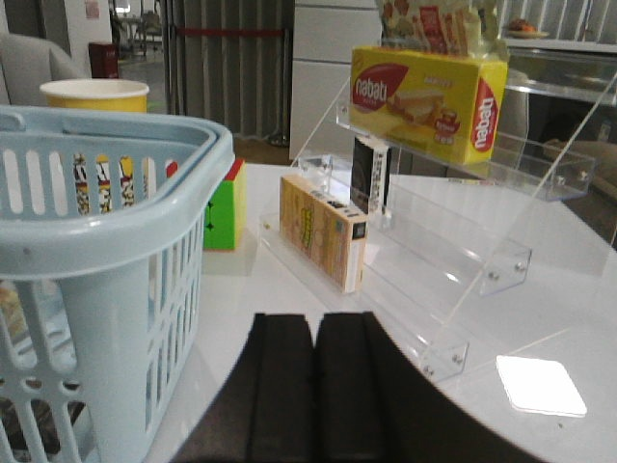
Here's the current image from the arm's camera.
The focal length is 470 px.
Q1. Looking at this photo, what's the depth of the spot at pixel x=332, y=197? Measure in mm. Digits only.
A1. 521

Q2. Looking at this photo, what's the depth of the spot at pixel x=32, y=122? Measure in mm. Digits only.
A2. 391

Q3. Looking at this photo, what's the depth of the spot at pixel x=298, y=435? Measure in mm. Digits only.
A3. 75

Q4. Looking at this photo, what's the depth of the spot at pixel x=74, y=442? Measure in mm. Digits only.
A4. 268

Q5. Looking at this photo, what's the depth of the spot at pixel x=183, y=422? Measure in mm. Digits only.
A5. 342

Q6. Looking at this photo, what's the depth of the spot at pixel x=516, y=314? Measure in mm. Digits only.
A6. 486

